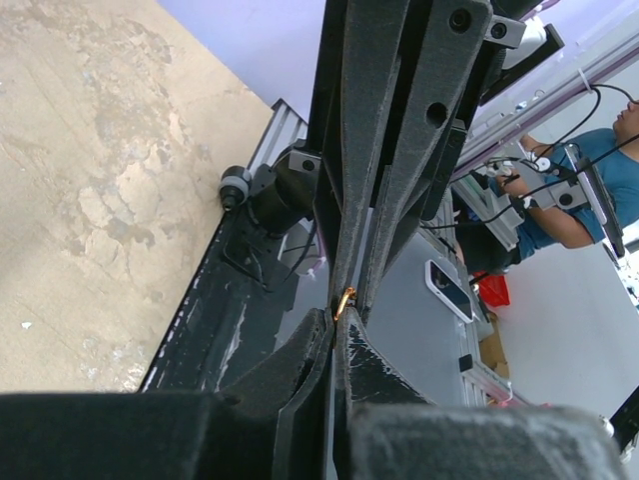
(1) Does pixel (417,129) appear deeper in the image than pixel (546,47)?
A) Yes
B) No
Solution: B
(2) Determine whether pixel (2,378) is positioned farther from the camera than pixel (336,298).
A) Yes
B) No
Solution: A
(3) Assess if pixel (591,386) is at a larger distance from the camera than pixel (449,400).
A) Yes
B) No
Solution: A
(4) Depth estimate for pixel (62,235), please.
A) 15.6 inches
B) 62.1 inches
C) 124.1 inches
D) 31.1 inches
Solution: A
